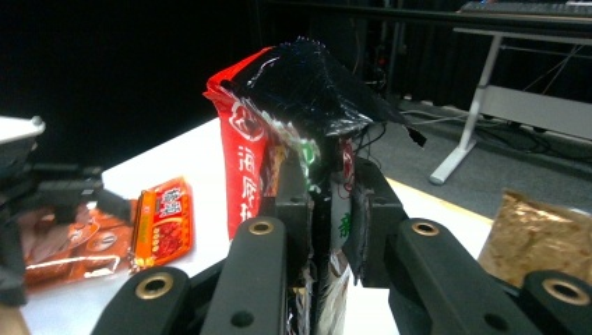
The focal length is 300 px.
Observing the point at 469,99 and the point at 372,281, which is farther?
the point at 469,99

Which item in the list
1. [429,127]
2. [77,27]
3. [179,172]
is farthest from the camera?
[429,127]

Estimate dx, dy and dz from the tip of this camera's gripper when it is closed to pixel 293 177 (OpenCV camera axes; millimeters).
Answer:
(-9, -3, -25)

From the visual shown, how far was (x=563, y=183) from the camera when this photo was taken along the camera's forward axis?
4.863 feet

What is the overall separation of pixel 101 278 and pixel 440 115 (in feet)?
7.027

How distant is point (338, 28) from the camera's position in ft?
4.805

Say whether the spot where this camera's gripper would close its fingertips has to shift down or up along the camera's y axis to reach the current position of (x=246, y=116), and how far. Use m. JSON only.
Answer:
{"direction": "up", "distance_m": 0.027}

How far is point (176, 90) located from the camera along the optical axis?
1380mm

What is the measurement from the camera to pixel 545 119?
1.404m

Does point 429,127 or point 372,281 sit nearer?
point 372,281

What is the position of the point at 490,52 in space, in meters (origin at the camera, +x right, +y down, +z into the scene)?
(0.897, -0.526, 1.382)

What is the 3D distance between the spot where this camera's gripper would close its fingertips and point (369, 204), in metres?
0.037

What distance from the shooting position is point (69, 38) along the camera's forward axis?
1001 mm

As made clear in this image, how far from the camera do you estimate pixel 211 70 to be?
1.517 metres

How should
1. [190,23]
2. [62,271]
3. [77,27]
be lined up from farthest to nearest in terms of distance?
[190,23] > [77,27] > [62,271]

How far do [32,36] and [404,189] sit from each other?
115.6 cm

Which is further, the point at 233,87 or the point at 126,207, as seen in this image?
the point at 126,207

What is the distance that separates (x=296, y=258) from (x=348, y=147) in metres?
0.033

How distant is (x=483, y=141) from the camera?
1804 mm

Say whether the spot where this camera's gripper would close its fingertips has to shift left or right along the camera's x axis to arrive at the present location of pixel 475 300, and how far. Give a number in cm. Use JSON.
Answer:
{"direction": "right", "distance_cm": 2.1}

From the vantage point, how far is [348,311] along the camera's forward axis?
0.356m

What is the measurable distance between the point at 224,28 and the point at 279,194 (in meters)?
1.609

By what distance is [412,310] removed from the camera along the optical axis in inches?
2.67

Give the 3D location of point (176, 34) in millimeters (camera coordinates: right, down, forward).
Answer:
(-512, -574, 1304)

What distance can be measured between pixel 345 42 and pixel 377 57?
50.8cm

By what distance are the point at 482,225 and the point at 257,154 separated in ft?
1.482

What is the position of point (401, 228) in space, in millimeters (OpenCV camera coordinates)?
(25, 15, 72)
